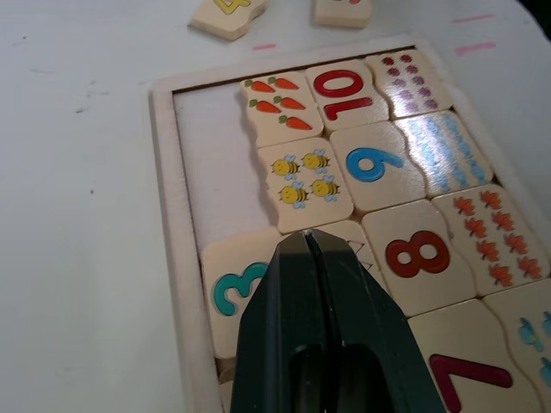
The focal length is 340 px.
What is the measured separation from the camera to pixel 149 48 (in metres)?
0.160

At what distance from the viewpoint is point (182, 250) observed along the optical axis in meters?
0.114

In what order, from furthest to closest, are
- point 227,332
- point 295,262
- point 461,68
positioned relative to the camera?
1. point 461,68
2. point 227,332
3. point 295,262

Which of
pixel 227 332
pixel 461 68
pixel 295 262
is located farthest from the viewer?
pixel 461 68

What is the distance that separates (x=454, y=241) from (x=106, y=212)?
0.122 m

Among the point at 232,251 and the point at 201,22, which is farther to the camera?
the point at 201,22

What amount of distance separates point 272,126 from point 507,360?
0.360 ft

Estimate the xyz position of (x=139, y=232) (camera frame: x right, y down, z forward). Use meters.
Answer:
(-0.047, 0.009, 0.118)

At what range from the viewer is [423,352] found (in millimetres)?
98

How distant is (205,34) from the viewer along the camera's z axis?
0.164 m

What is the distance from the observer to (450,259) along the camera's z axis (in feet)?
0.362

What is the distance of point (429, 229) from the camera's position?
11.5cm

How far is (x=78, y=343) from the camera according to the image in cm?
10.2

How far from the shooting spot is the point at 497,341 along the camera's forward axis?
100 millimetres

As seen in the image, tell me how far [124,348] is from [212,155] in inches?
2.87

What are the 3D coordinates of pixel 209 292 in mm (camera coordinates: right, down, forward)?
(-21, 27, 107)

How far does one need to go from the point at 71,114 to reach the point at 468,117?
16.6 centimetres

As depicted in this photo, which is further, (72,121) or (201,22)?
(201,22)

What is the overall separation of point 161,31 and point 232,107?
0.063 meters

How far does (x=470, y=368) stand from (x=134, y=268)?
0.107 meters

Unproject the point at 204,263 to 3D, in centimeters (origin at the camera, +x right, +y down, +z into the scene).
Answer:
(-2.3, 1.9, 11.2)

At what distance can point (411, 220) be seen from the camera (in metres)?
0.116
